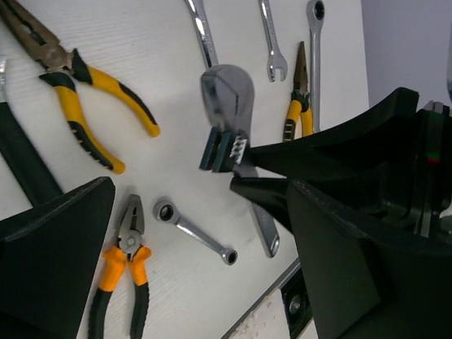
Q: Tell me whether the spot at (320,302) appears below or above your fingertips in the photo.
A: In the photo, the spot at (320,302) is below the fingertips.
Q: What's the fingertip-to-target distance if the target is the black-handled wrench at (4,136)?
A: My estimate: 14.9 cm.
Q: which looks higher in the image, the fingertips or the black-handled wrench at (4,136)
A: In the image, the black-handled wrench at (4,136) appears higher than the fingertips.
